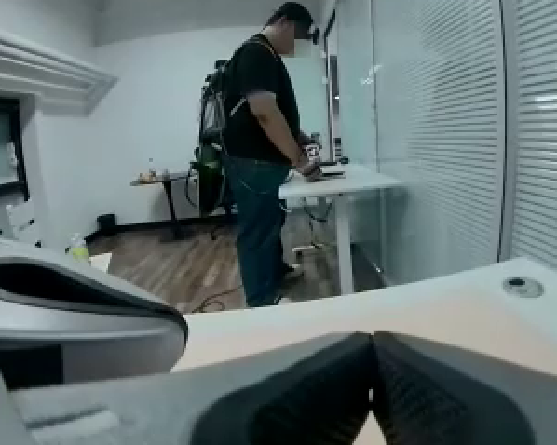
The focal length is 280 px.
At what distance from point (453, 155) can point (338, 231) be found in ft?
2.507

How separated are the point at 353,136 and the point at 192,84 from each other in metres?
2.503

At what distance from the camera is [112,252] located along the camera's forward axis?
3.366 m

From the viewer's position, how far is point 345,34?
2175mm

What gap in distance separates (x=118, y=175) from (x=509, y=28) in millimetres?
4503

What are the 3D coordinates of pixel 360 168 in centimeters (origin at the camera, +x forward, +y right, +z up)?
(190.8, 56.9, 38.4)

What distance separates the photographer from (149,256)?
3.103m

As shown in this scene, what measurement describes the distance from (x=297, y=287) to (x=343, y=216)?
0.787 meters

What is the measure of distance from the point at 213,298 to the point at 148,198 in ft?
8.134

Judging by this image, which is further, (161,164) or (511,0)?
(161,164)

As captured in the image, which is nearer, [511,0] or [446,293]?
[446,293]

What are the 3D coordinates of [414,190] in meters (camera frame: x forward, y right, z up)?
(1.200, 0.629, 0.144)

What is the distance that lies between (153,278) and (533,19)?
2918 millimetres

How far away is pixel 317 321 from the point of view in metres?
0.367

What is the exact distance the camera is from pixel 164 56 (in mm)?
3555

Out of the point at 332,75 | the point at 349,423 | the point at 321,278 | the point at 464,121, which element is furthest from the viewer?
the point at 332,75

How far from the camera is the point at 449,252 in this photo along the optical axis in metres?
0.933

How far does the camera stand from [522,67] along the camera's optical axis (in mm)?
446

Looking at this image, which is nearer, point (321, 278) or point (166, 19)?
point (321, 278)

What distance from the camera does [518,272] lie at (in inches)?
13.88

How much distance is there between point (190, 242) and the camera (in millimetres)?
3356

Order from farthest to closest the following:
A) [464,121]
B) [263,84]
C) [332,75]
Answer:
1. [332,75]
2. [263,84]
3. [464,121]

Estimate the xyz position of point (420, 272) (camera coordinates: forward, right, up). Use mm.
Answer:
(1235, 668, -260)
